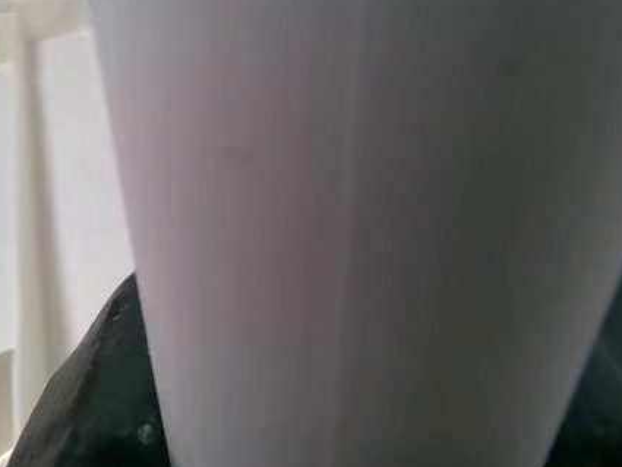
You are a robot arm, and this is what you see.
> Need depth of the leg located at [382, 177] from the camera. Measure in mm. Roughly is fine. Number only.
48
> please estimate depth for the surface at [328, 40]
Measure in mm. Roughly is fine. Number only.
44
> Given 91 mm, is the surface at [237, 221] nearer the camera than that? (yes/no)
Yes.
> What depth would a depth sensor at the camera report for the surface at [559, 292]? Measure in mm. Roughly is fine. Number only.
62
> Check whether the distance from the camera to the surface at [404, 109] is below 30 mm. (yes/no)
No.
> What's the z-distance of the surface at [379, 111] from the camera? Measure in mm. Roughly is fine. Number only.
46
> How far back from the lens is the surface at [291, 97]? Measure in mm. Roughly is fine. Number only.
46
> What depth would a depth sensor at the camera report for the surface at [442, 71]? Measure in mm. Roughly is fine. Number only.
44
